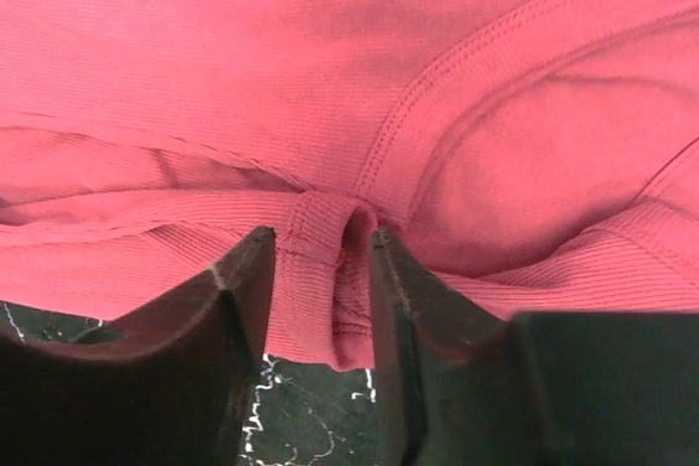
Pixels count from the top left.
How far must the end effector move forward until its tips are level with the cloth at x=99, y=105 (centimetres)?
7.0 cm
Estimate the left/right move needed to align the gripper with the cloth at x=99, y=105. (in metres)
0.086 m left
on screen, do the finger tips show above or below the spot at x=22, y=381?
above
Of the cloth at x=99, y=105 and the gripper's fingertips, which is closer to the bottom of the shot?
the gripper's fingertips
